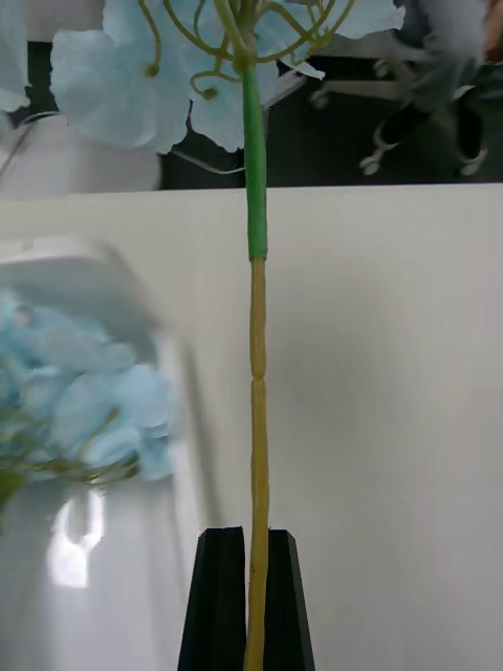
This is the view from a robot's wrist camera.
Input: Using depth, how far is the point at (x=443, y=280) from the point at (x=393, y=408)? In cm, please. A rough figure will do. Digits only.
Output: 14
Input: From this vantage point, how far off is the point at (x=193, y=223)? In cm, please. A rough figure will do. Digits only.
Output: 38
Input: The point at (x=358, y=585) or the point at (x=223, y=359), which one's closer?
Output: point at (x=358, y=585)
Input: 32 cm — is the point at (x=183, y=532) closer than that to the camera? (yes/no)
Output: Yes
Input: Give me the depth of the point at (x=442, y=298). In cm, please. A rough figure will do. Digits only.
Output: 36
